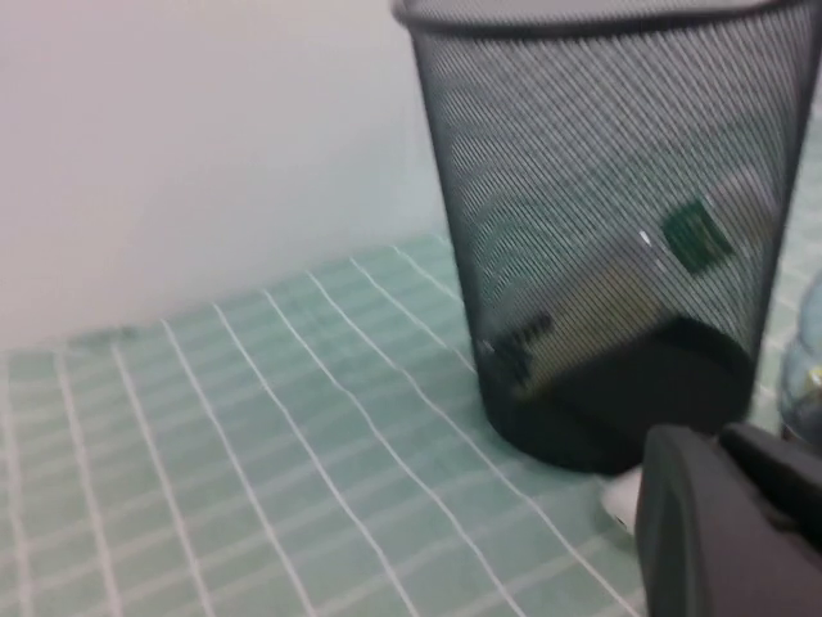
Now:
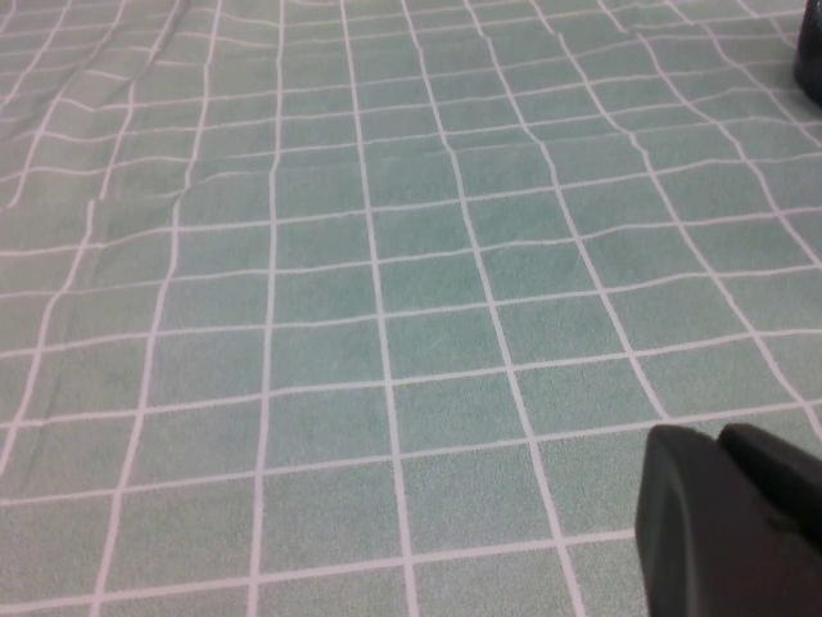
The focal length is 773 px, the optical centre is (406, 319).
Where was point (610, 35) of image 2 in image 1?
[327, 393]
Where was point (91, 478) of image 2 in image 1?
out of view
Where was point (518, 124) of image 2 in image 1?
[262, 530]
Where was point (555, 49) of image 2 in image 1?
[282, 427]
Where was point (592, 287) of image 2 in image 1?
out of view
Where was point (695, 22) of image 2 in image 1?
[396, 363]
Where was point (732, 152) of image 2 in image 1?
[449, 517]
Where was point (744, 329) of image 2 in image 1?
out of view
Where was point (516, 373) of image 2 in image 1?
out of view
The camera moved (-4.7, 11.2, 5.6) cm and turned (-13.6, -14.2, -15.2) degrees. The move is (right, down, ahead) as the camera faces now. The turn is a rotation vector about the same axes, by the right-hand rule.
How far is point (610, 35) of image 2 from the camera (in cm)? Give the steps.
In image 1: (327, 393)
Lens distortion: small
With the camera's turn undone = (327, 393) rotated by (13.6, 14.2, 15.2) degrees = (526, 212)
Disparity in y = 212 - 35 = 177 px
Pixels from centre = 212 - 319 = -107 px
Depth = (focal length × move down - pixels from centre × move ahead) / disparity = (773 × 11.2 - (-107) × 5.6) / 177 = (8657.6 - (-599.2)) / 177 = 9256.8 / 177 = 52.3 cm
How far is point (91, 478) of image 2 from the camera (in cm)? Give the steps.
In image 1: out of view, so can't triangulate
Depth by eye ≈ 27.5 cm
